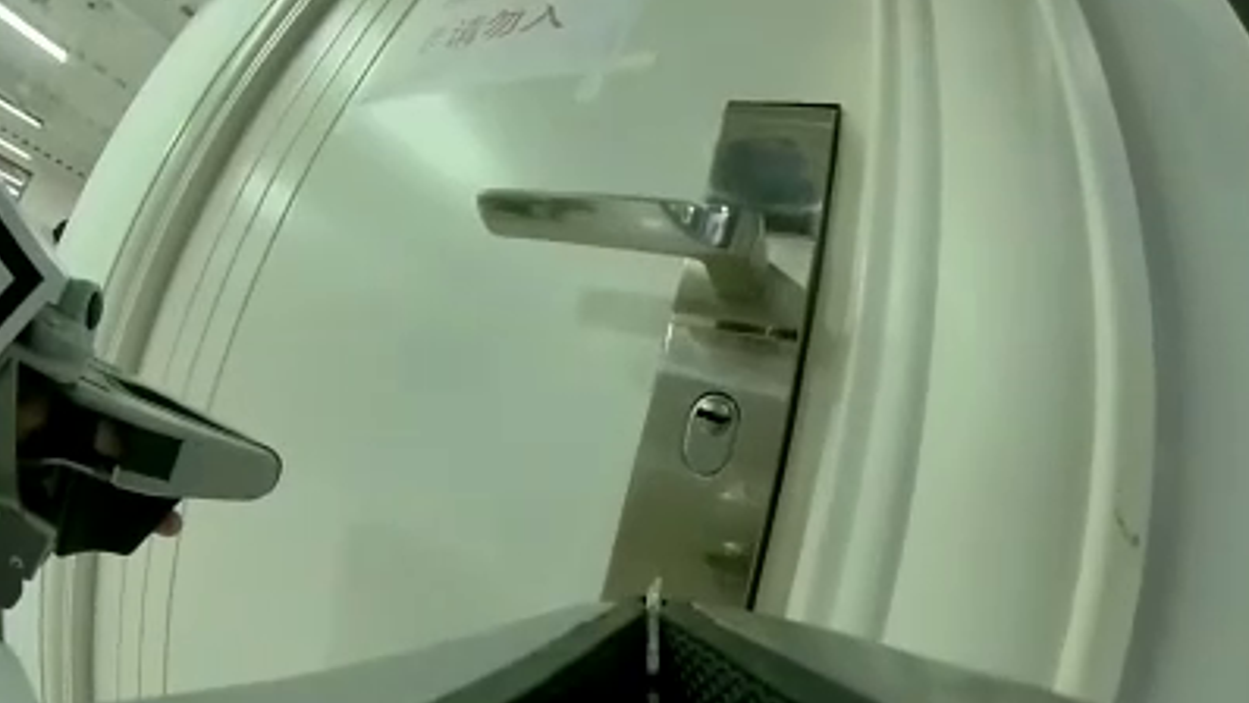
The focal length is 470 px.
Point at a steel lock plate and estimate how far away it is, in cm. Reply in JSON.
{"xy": [698, 522], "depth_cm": 21.2}
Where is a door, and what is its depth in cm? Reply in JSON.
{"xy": [400, 61], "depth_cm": 42.4}
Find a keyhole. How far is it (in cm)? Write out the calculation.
Position in the image: (713, 422)
Endpoints: (700, 471), (720, 389)
Span in pixels = √((720 - 700)² + (471 - 389)²) = 84 px
Physical span ≈ 4.0 cm
Distance from the camera = focal length · physical span / span in pixels = 470 · 4.0 / 84 = 22.4 cm
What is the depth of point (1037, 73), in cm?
17.9
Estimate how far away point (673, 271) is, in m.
0.26
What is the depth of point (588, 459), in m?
0.24
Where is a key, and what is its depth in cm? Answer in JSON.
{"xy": [654, 616], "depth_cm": 10.0}
